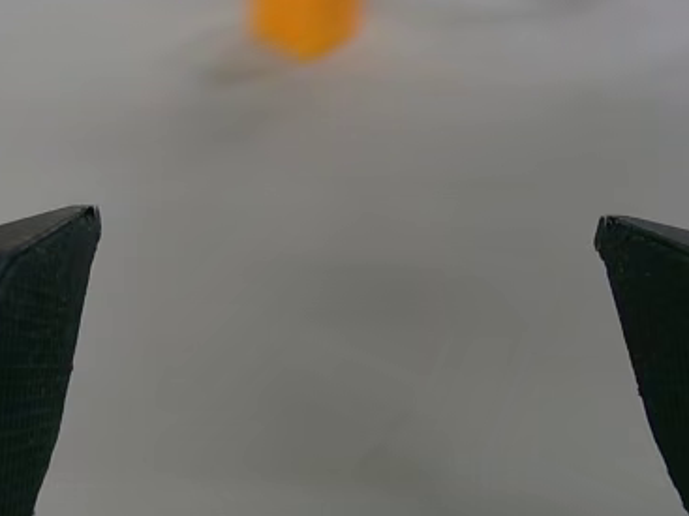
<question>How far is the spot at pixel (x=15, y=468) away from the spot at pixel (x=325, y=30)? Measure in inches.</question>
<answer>The distance is about 8.9 in.</answer>
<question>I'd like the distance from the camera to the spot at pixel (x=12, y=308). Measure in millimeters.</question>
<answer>70 mm or so.</answer>
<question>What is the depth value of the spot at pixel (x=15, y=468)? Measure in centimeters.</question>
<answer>Depth: 7.1 cm.</answer>
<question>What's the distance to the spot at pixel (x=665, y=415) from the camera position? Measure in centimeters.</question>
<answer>8.7 cm.</answer>
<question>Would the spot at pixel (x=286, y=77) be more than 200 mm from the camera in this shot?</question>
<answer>Yes</answer>
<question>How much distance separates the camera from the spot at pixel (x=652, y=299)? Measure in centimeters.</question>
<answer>Its depth is about 8.9 cm.</answer>
